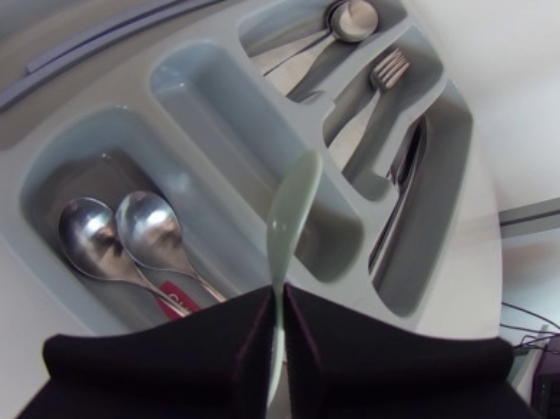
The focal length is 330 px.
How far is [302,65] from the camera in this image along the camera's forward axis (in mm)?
222

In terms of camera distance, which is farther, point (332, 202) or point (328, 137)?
point (328, 137)

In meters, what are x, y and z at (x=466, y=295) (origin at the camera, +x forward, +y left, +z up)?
(0.327, -0.217, -0.101)

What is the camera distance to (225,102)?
0.147 metres

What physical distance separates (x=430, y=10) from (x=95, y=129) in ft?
2.055

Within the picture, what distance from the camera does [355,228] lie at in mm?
160

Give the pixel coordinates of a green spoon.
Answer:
(297, 200)

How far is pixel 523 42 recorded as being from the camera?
422mm

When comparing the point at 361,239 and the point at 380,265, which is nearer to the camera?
the point at 361,239

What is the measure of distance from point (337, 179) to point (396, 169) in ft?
0.424

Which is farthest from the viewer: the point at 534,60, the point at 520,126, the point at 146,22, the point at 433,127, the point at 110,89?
the point at 520,126

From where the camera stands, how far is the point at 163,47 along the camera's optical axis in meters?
0.115

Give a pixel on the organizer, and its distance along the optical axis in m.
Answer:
(214,109), 0.152 m

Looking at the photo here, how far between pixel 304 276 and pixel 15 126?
0.488ft

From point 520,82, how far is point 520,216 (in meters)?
0.273

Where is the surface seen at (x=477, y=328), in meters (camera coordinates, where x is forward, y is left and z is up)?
(0.340, -0.251, -0.152)

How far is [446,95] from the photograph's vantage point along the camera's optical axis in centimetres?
29.7

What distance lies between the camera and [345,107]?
238 mm

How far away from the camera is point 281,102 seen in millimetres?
143
